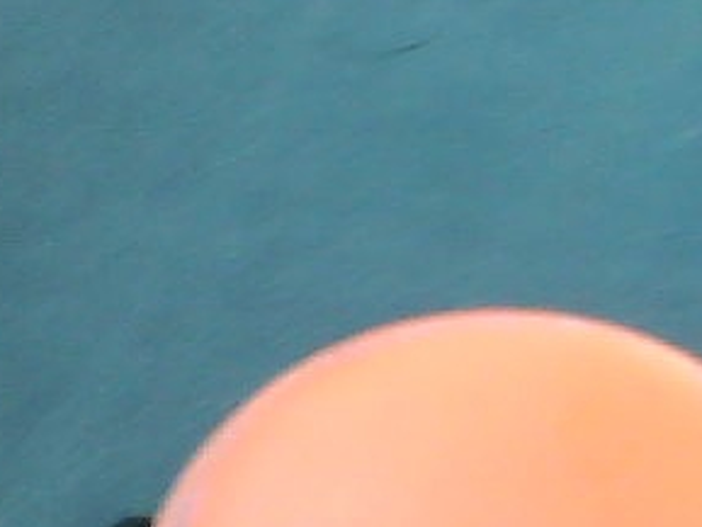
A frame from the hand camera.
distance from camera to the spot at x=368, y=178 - 0.383m
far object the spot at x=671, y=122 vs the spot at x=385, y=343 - the spot at x=671, y=122
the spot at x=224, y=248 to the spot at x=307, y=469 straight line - 0.270m
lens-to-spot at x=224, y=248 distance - 0.359m
